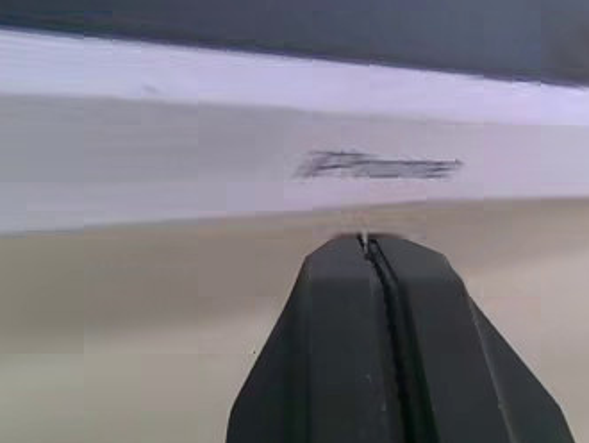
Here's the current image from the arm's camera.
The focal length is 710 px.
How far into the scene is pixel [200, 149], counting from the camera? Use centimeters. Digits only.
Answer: 9.7
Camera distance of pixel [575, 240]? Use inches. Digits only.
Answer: 6.1
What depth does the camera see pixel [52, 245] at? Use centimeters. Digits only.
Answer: 11.1
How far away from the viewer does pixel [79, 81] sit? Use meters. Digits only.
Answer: 0.083
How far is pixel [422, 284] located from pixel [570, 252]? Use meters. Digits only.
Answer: 0.090
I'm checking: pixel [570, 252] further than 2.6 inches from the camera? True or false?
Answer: True.
